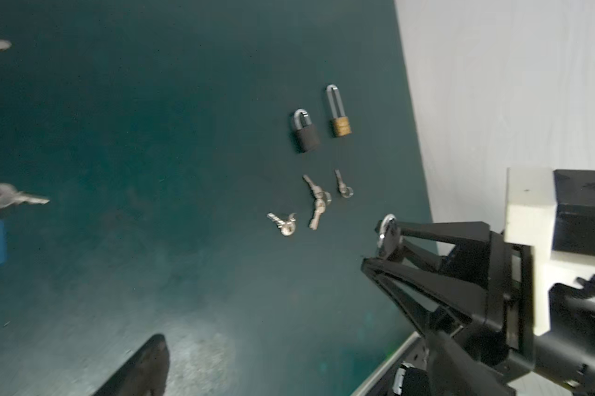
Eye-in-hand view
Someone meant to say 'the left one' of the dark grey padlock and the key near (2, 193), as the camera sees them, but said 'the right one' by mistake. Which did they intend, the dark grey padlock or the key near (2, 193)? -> the key
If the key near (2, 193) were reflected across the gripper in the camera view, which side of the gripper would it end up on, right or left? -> right
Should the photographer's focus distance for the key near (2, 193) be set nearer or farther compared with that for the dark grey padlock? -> nearer
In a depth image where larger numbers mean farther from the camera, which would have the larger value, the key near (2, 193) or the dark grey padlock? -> the dark grey padlock
